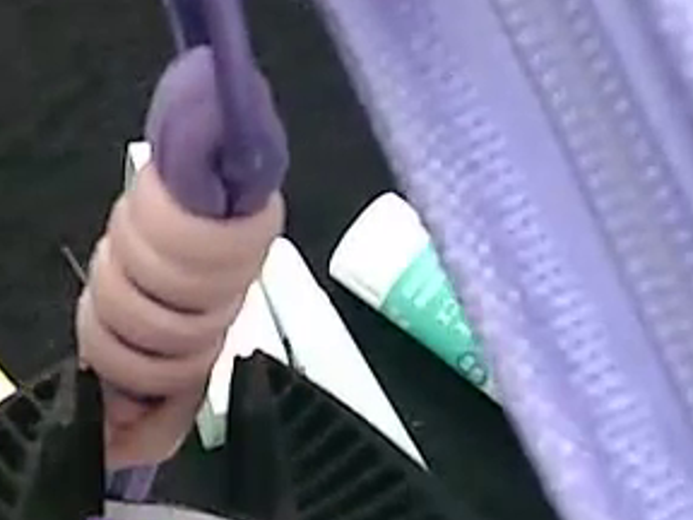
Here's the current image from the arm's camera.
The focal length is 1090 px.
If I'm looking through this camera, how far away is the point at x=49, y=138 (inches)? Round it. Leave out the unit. 9
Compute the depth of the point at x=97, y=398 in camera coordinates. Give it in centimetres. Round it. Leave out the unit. 13
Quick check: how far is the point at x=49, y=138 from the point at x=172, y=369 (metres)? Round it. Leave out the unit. 0.13
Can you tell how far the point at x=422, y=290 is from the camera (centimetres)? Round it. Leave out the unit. 22
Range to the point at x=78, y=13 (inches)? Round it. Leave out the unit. 10
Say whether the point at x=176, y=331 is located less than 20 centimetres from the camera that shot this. yes
